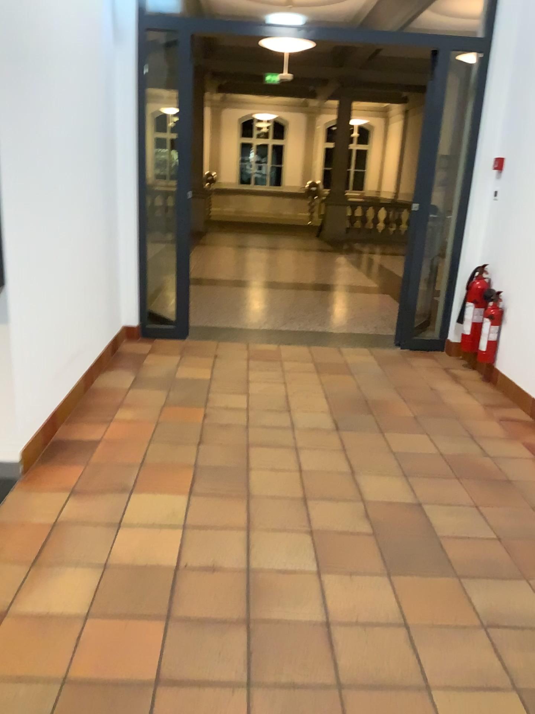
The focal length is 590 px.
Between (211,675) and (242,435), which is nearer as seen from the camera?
(211,675)

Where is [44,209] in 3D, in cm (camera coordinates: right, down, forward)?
(-103, -65, 276)

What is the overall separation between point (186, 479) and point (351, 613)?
1.03 m

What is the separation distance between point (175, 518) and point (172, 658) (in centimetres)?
72

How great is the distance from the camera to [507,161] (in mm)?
4203

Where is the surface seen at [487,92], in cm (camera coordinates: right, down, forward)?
(163, -190, 439)

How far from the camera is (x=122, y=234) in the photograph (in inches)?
177

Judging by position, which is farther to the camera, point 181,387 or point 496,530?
point 181,387

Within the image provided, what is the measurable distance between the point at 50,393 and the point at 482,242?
3275 millimetres

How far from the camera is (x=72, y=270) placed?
3.29 meters

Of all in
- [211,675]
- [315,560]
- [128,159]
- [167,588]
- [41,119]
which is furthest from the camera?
[128,159]

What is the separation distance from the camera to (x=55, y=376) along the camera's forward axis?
3.09 meters

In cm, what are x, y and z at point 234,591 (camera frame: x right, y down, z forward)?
(-11, 81, 200)

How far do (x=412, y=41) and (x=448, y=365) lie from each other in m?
2.39

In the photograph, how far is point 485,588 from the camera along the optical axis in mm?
2084

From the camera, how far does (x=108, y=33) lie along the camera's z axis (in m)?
3.87

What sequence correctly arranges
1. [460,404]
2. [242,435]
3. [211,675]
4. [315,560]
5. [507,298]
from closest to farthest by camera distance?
[211,675] < [315,560] < [242,435] < [460,404] < [507,298]

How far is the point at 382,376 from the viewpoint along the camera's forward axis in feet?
14.0

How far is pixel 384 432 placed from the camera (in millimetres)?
3332

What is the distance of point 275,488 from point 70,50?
246 centimetres

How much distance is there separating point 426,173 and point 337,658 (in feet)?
12.5

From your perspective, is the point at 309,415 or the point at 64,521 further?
the point at 309,415

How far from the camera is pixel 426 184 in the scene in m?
4.62
